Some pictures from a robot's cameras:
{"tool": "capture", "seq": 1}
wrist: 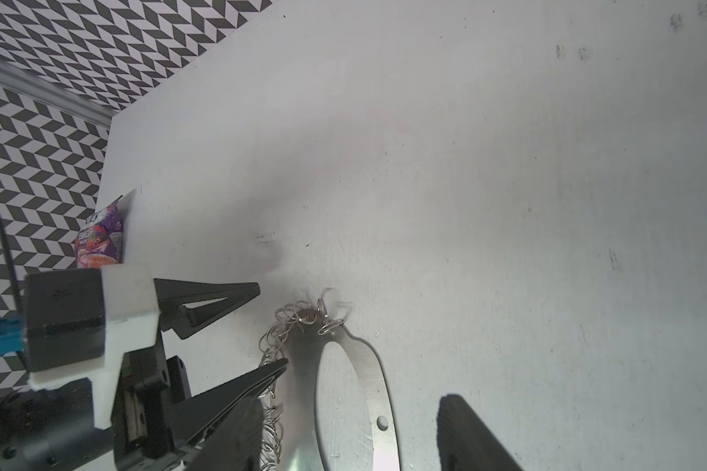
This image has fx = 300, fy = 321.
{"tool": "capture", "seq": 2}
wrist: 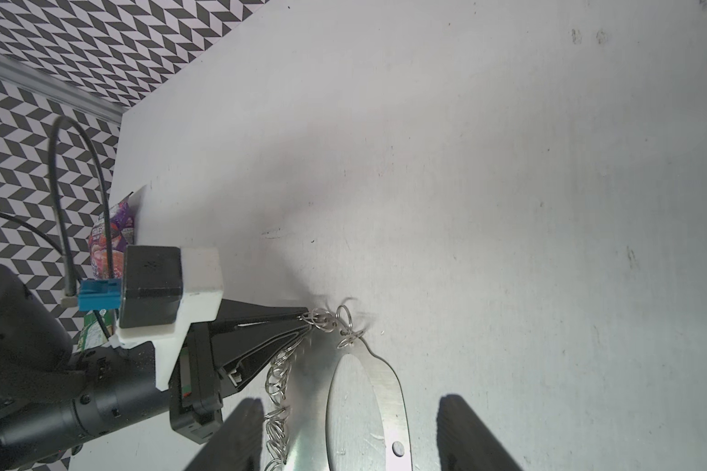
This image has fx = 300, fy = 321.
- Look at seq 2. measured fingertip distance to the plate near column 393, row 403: 14 cm.
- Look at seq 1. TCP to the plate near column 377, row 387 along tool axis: 9 cm.
